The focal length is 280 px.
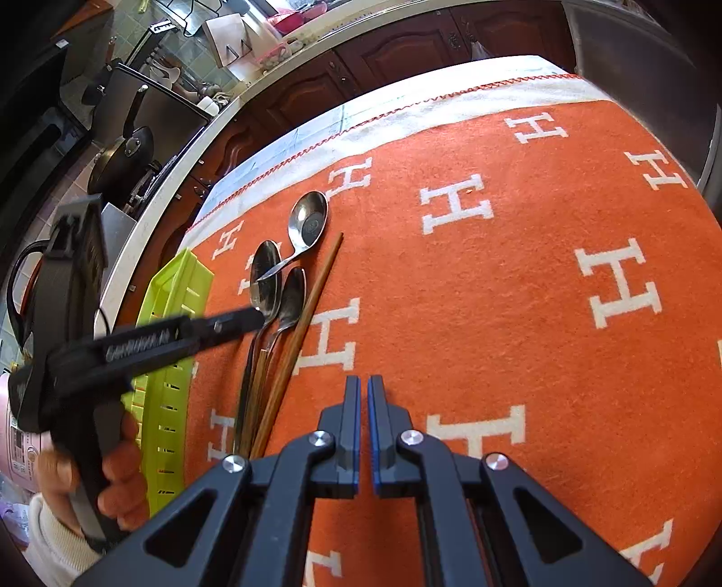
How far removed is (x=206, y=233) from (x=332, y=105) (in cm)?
66.0

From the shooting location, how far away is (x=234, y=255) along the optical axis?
0.275 metres

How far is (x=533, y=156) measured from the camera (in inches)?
5.75

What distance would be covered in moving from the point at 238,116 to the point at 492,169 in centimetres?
86.1

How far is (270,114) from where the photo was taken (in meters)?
0.723

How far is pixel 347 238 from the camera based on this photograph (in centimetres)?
19.5

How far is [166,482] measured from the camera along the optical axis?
162 mm

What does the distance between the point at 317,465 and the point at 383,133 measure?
0.284 meters

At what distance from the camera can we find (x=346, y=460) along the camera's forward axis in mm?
73

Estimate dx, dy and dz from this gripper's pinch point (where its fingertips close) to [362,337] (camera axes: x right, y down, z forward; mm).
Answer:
(-1, -21, 25)

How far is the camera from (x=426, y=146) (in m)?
0.200

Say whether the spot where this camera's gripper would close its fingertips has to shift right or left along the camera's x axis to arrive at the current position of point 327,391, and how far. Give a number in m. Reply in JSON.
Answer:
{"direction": "left", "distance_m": 0.020}

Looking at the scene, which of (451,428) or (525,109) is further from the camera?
(525,109)

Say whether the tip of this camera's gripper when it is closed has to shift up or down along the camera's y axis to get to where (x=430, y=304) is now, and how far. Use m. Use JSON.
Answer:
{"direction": "up", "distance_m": 0.040}

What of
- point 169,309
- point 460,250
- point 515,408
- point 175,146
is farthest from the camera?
point 175,146

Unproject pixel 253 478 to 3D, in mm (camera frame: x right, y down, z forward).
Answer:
(-32, 49, 65)

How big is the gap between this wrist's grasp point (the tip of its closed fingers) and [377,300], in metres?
0.053

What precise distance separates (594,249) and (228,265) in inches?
12.49

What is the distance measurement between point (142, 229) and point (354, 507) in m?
0.560

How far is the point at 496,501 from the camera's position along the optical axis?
51 mm

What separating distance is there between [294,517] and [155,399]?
216 millimetres

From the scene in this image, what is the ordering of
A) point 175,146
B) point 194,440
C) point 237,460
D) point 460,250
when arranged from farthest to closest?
point 175,146, point 194,440, point 460,250, point 237,460

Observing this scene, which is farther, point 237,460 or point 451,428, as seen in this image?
point 451,428

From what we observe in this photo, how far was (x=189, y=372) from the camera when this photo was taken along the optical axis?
0.229 m

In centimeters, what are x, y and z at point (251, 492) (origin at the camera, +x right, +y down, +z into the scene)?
(-3.2, 5.2, 6.2)

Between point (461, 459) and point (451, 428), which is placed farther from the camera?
point (451, 428)

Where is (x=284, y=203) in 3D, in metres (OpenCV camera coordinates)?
(-0.081, -0.113, 0.266)
